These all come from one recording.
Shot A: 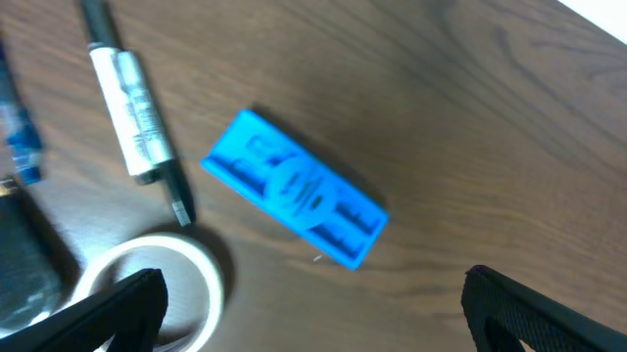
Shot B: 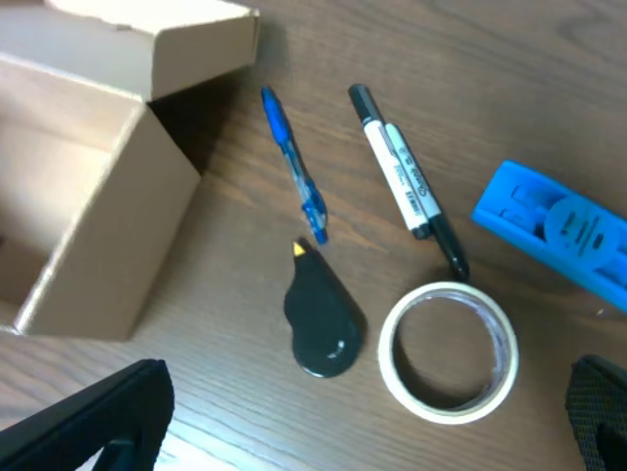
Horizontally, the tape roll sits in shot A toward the left.
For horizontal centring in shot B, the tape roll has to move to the left.
